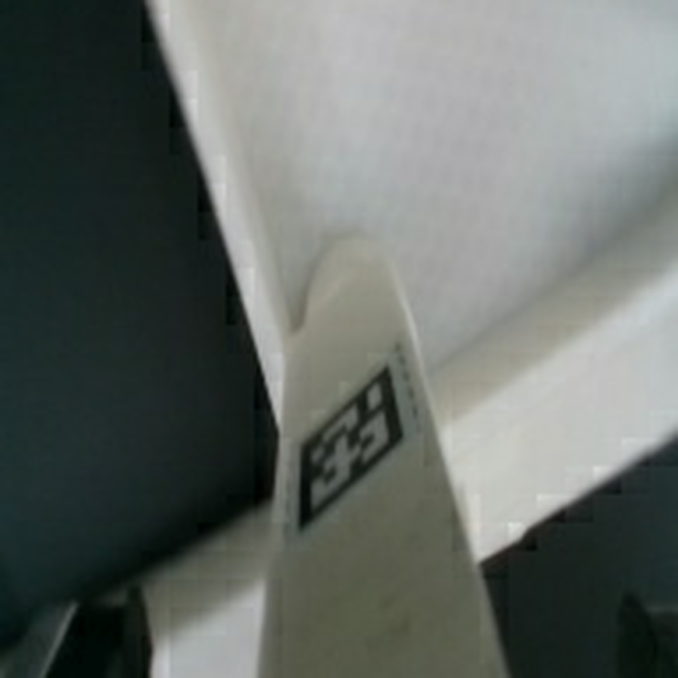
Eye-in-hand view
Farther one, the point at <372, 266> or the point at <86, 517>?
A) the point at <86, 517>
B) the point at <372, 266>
A
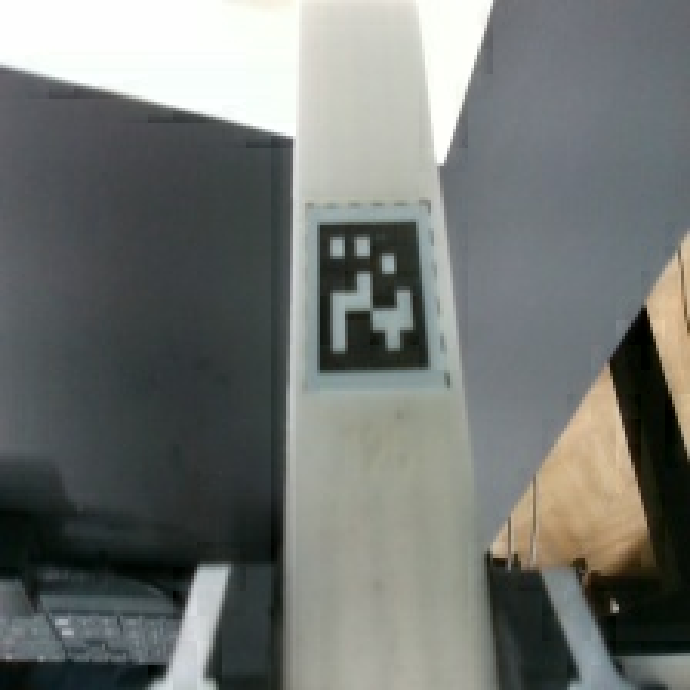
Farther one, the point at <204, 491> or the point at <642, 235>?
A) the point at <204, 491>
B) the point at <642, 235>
A
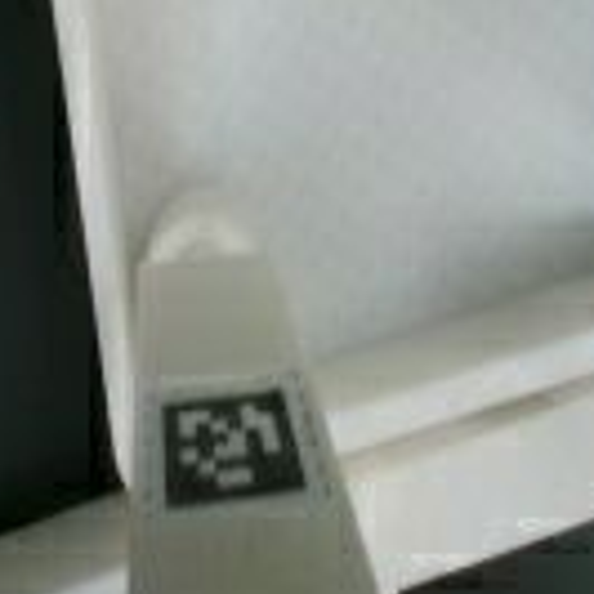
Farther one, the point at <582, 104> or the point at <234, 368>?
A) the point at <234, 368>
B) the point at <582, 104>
B
